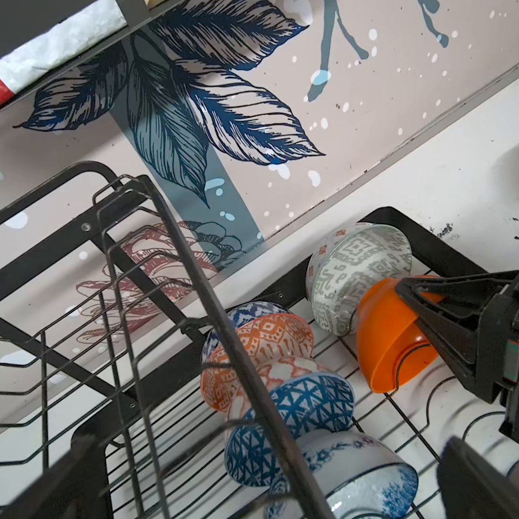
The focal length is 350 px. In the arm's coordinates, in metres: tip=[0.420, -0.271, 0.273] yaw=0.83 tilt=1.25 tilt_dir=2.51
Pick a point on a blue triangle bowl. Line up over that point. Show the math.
Blue triangle bowl: pixel (308, 408)
Spot straight below the gripper: (275, 467)
Error right in the image ≈ -0.020 m (measured in the arm's xy plane; from this camera angle, the point appears right of the landing spot)
Error up in the image ≈ 0.074 m
Image right, in the arm's axes = (cos(yaw), sin(yaw)) = (cos(0.83), sin(0.83)) = (0.675, 0.738)
Image up, in the arm's axes = (-sin(yaw), cos(yaw)) = (-0.738, 0.675)
Move = error right · image right + error up · image up = -0.020 · (0.675, 0.738) + 0.074 · (-0.738, 0.675) = (-0.068, 0.035) m
Goal = tip + move = (0.420, -0.271) + (-0.068, 0.035) = (0.352, -0.236) m
Length of the move = √((-0.068)² + 0.035²) = 0.076 m
Lined up before the move (within 0.02 m)? 0.076 ≥ 0.02, so no
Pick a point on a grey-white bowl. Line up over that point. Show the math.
Grey-white bowl: pixel (357, 269)
Spot straight below the gripper: (275, 467)
Error right in the image ≈ 0.038 m
Error up in the image ≈ 0.188 m
Image right, in the arm's axes = (cos(yaw), sin(yaw)) = (cos(0.83), sin(0.83)) = (0.675, 0.738)
Image up, in the arm's axes = (-sin(yaw), cos(yaw)) = (-0.738, 0.675)
Move = error right · image right + error up · image up = 0.038 · (0.675, 0.738) + 0.188 · (-0.738, 0.675) = (-0.113, 0.155) m
Goal = tip + move = (0.420, -0.271) + (-0.113, 0.155) = (0.307, -0.116) m
Length of the move = √((-0.113)² + 0.155²) = 0.192 m
Lined up before the move (within 0.02 m)? 0.192 ≥ 0.02, so no
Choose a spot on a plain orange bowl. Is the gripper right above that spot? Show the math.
Plain orange bowl: pixel (382, 344)
Spot straight below the gripper: (275, 467)
Error right in the image ≈ 0.043 m
Error up in the image ≈ 0.107 m
Image right, in the arm's axes = (cos(yaw), sin(yaw)) = (cos(0.83), sin(0.83)) = (0.675, 0.738)
Image up, in the arm's axes = (-sin(yaw), cos(yaw)) = (-0.738, 0.675)
Move = error right · image right + error up · image up = 0.043 · (0.675, 0.738) + 0.107 · (-0.738, 0.675) = (-0.050, 0.104) m
Goal = tip + move = (0.420, -0.271) + (-0.050, 0.104) = (0.370, -0.167) m
Length of the move = √((-0.050)² + 0.104²) = 0.115 m
Lined up (within 0.02 m)? 0.115 ≥ 0.02, so no
